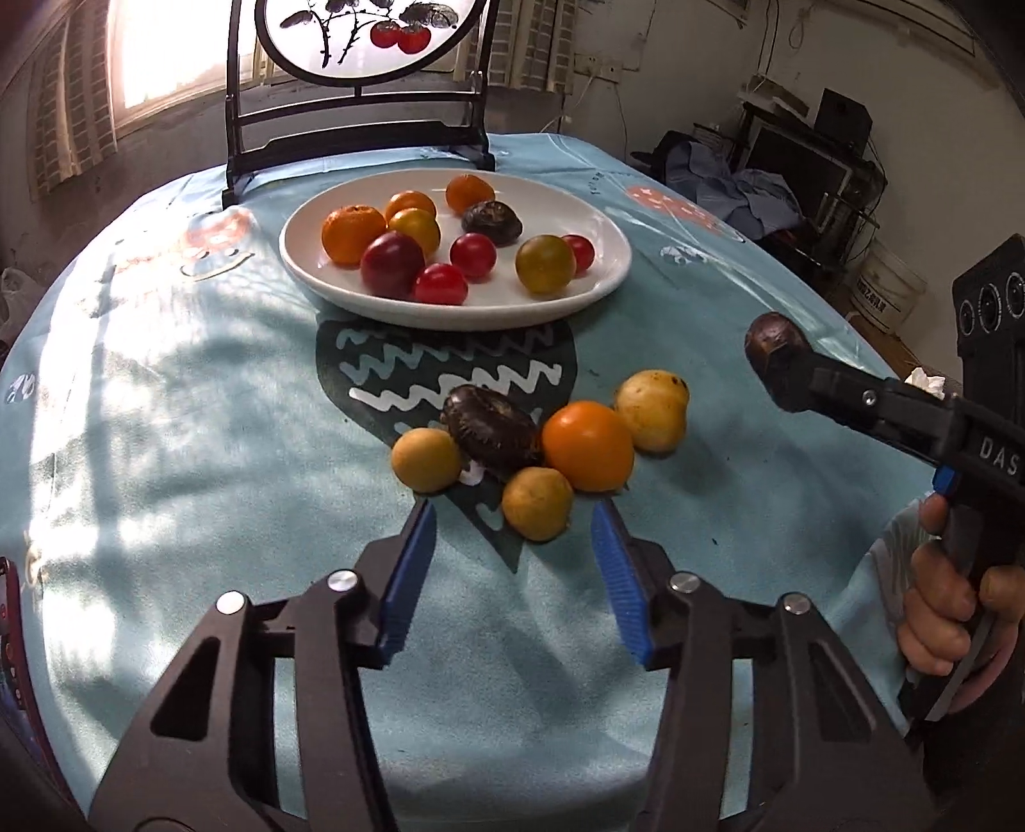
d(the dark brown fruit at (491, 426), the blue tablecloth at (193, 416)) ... 157mm
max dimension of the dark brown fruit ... 44mm
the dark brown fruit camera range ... 148mm
